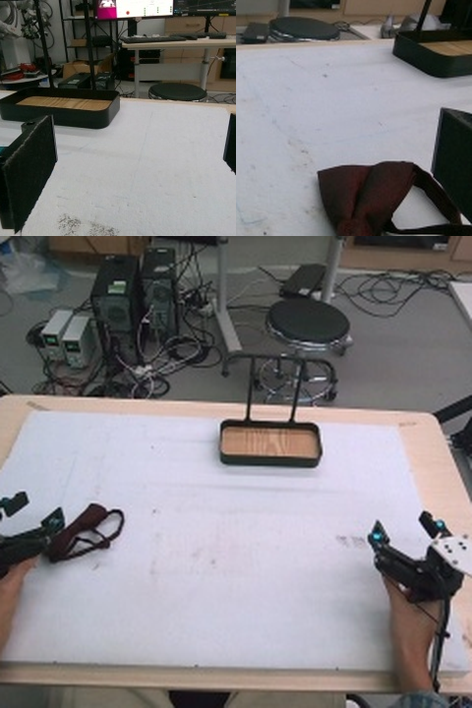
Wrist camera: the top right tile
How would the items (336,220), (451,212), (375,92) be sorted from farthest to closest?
1. (375,92)
2. (451,212)
3. (336,220)

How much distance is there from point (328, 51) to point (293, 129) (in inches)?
7.69

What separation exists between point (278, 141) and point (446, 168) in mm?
151

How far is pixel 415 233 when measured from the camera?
175 millimetres

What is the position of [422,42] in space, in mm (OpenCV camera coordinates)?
(102, -117, 488)

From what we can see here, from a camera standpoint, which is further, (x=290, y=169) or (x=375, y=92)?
(x=375, y=92)

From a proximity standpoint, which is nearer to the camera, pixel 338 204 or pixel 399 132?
pixel 338 204

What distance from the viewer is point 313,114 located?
270 mm

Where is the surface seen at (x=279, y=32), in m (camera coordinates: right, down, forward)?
(-0.299, -0.345, 1.175)

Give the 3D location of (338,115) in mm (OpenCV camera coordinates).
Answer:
(-16, -2, 277)

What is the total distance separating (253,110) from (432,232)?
0.17 metres

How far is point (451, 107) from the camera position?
338 mm

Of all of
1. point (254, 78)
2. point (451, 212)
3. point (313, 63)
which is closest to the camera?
point (451, 212)

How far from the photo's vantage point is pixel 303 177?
202mm

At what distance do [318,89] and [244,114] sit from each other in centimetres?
9.1

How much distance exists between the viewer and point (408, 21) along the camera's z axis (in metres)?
2.53

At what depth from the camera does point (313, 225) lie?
0.563 feet

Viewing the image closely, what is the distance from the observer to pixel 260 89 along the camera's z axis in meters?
0.29

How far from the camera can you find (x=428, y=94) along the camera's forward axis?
0.35 meters

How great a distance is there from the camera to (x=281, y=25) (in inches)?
48.28

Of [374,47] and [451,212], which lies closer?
[451,212]

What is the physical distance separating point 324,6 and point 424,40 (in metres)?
2.52

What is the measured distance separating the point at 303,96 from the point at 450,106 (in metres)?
0.15
